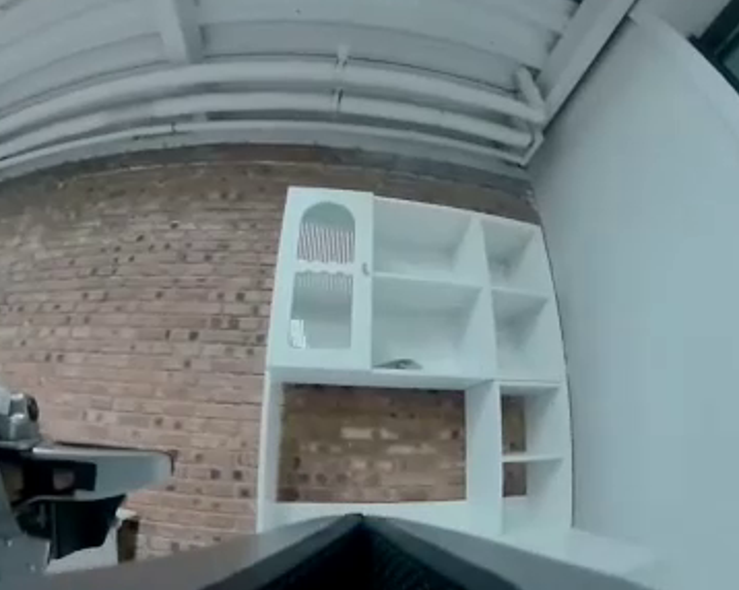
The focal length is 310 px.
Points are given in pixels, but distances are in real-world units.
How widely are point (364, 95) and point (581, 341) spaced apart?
1.49 metres

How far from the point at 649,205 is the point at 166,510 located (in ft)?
6.81

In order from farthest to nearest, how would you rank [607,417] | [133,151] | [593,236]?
[133,151], [593,236], [607,417]

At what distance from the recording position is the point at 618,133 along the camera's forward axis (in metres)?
1.10

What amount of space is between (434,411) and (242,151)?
5.106 ft

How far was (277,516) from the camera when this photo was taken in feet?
2.52

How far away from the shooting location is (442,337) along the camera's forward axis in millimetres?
1181

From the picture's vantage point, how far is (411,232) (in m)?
1.26

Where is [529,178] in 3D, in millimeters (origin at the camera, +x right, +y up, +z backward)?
(930, 723, -1752)

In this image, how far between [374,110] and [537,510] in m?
1.80

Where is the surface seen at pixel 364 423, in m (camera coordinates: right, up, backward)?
(-0.021, -0.464, -1.063)

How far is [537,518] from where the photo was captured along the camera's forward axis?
0.84 m

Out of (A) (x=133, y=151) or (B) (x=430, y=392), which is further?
(A) (x=133, y=151)

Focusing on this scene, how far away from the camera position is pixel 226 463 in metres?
0.93

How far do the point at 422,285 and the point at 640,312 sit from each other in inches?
31.98

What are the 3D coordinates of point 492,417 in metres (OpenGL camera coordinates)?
(0.385, -0.370, -0.875)

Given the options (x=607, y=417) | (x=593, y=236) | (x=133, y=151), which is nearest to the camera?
(x=607, y=417)

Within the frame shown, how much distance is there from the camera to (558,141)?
1.50m

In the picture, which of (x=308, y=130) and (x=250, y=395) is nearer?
(x=250, y=395)

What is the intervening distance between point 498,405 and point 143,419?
1.25 metres

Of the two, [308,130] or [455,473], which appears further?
[308,130]

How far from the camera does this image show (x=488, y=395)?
92.2 centimetres

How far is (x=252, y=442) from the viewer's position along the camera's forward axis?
0.98m
